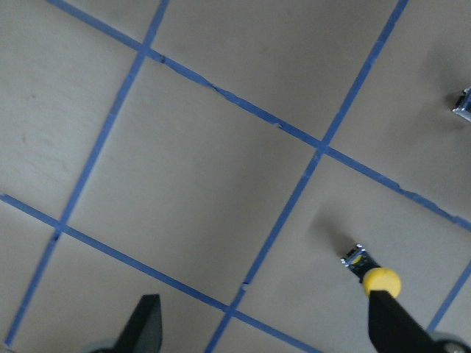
Question: Looking at the gripper, is the yellow cap off to its left or its right?
Answer: right

Question: How much more forward travel do the fingers need to be level with the yellow cap?
Answer: about 0.190 metres

